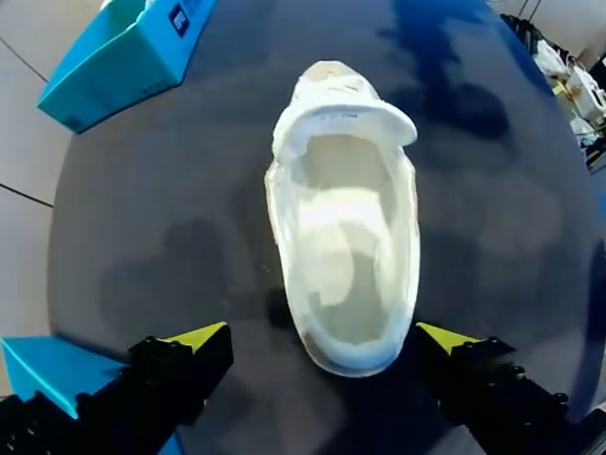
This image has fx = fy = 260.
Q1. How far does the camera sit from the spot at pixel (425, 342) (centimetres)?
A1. 8.5

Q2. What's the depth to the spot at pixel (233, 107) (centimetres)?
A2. 29.8

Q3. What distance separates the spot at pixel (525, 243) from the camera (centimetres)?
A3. 20.9

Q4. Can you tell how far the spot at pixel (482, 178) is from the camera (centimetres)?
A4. 23.3

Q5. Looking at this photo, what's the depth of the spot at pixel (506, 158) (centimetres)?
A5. 23.2

